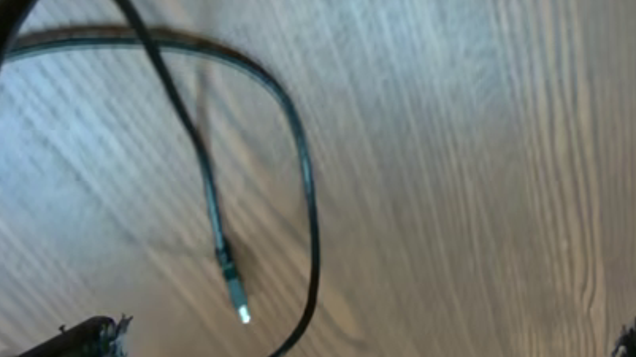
The spot at pixel x=527, y=70 is at a depth of 0.237 metres.
The 3D distance between the spot at pixel x=527, y=70 and the spot at pixel x=162, y=134 comes to 0.175 metres.
The camera depth at the spot at pixel x=75, y=253 is 0.282 metres.
In the real scene, the spot at pixel x=348, y=251 and the spot at pixel x=338, y=348 are separated by 0.085 metres, point to point.
The estimated depth of the spot at pixel x=338, y=348 from the camera is 0.343 metres.
Between the spot at pixel x=348, y=251 and the spot at pixel x=162, y=134, the one that lies farther from the camera is the spot at pixel x=348, y=251.
